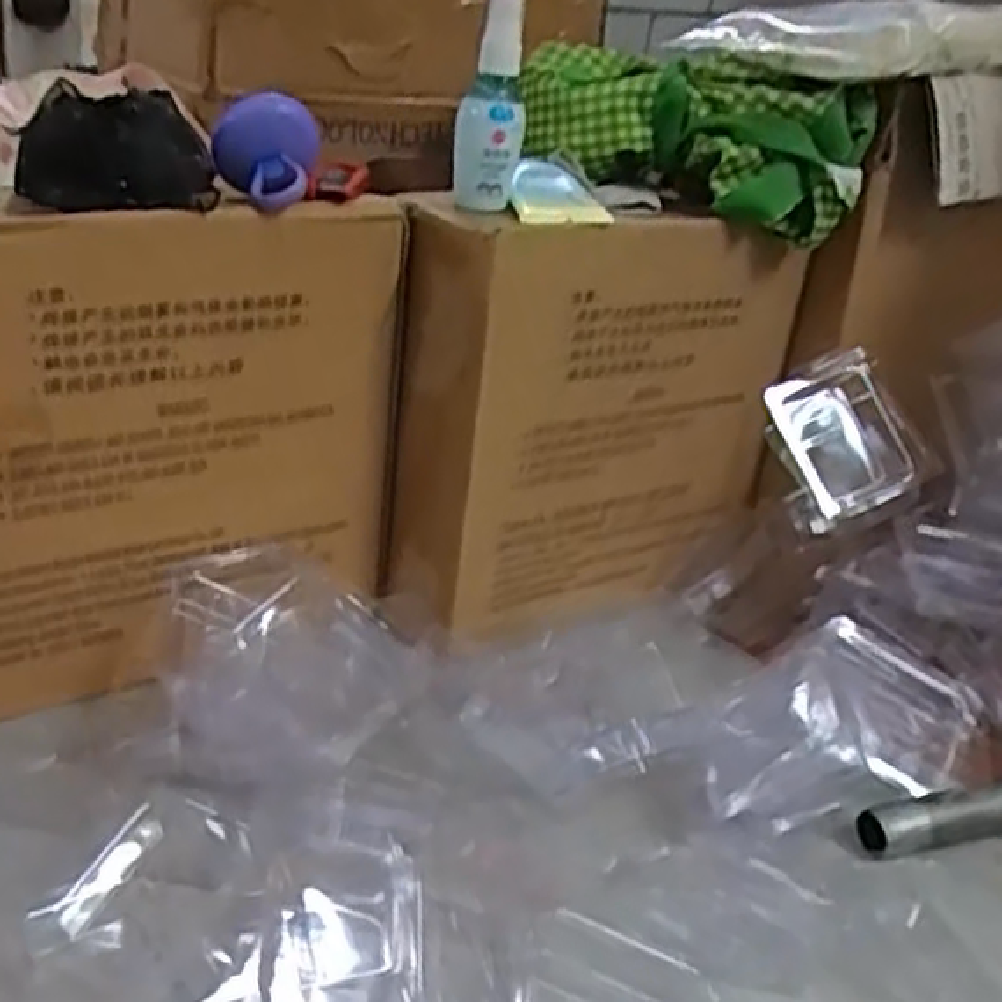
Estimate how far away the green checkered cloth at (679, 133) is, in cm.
71.8
